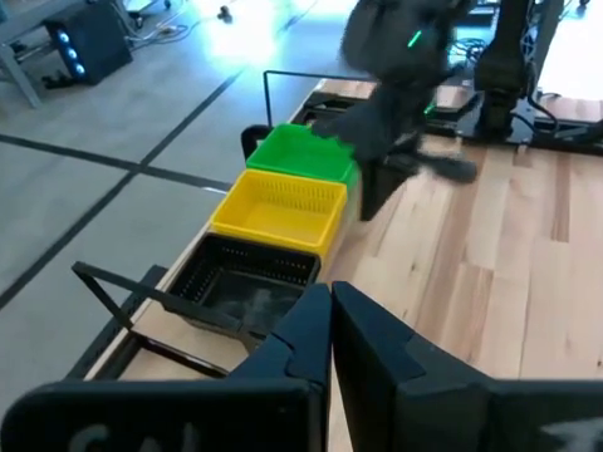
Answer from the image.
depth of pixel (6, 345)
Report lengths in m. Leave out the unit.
1.597
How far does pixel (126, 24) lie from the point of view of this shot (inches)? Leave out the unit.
152.4
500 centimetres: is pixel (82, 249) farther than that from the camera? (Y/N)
N
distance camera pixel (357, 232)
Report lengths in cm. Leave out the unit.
63.9
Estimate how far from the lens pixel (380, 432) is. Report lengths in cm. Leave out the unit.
6.6
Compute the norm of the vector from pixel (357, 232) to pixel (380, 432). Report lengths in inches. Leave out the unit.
22.8
